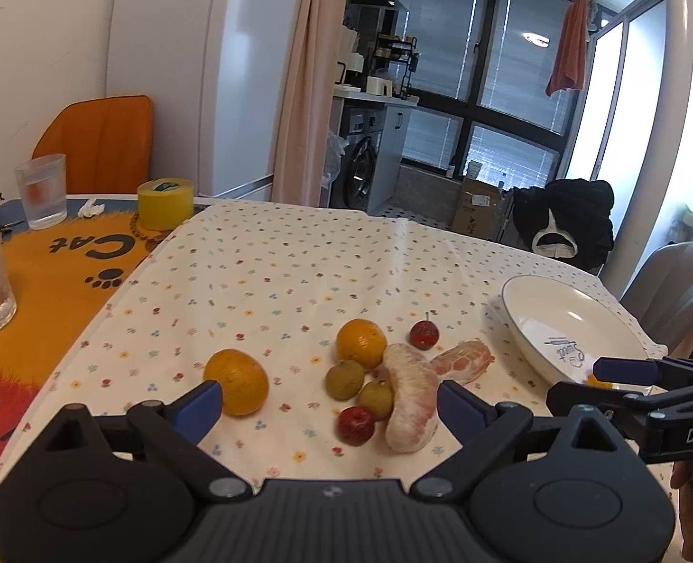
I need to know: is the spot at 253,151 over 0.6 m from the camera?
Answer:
yes
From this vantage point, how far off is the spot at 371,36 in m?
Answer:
2.34 m
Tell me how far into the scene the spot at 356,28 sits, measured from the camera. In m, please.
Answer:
2.31 m
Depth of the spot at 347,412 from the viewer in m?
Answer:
0.21 m
